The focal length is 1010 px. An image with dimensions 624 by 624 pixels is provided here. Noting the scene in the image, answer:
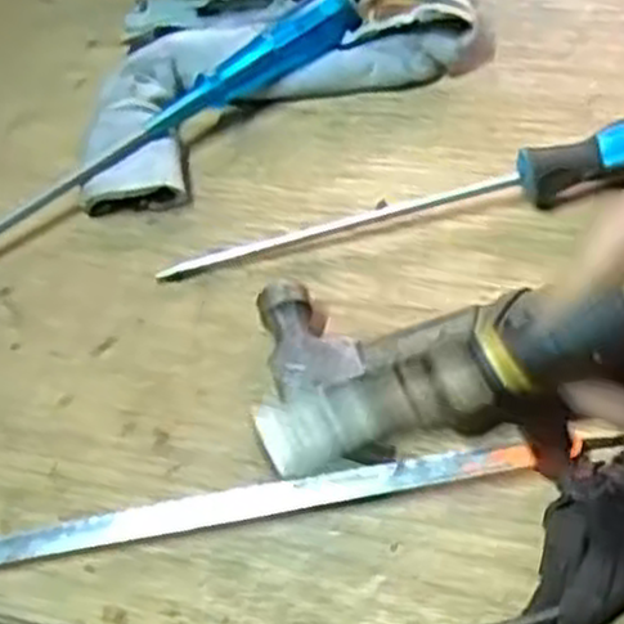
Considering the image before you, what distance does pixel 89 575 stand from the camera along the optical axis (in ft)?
1.48

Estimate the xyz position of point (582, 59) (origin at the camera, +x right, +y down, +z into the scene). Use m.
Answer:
(0.163, -0.153, 0.595)

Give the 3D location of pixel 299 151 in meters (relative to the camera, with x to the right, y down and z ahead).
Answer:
(-0.006, -0.092, 0.587)

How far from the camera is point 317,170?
0.58 metres

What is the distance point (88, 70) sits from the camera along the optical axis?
2.150 feet

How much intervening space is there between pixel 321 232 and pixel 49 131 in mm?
189

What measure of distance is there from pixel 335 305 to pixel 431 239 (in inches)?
2.50

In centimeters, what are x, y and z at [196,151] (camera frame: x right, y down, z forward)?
(-6.5, -9.3, 60.2)

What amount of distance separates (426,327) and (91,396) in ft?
0.55

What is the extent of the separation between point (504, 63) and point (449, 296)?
0.590ft

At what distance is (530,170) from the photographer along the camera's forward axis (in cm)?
52.0

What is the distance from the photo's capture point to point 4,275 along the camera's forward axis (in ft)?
1.85

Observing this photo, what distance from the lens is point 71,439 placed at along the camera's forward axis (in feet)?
1.63

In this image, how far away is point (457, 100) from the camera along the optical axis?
0.59m

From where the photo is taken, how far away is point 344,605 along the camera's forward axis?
16.50 inches

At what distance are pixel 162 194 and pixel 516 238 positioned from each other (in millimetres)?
196

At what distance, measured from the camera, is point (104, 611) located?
0.44 m

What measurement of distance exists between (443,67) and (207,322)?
0.686 feet
